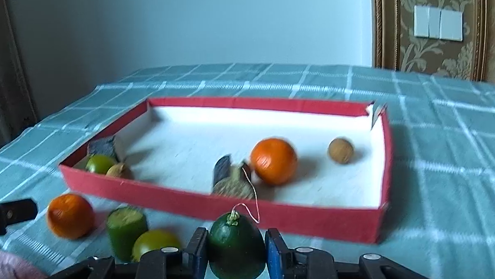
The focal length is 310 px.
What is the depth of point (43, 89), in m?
1.001
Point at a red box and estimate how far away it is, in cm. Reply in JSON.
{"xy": [302, 221], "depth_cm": 21.5}
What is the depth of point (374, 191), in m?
0.253
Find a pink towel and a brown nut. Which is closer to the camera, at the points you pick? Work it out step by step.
Pink towel: pixel (0, 271), depth ~ 19.2 cm
Brown nut: pixel (341, 151), depth ~ 28.9 cm
Comparison: 19.2 < 28.9
Closer: pink towel
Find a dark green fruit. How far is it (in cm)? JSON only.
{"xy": [235, 242], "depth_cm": 12.1}
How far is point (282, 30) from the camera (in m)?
0.845
